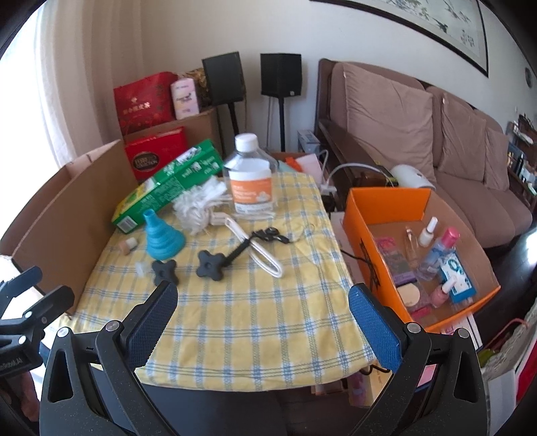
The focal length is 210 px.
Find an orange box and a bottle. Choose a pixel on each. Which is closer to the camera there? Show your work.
Orange box: at (375, 212), depth ≈ 40.8 cm
Bottle: at (248, 170), depth ≈ 27.7 cm
Compare the depths: 27.7 < 40.8
Closer: bottle
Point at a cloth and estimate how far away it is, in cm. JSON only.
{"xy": [252, 330], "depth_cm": 20.2}
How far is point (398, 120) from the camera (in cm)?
71.3
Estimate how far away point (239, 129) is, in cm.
98.9
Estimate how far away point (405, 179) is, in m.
0.615
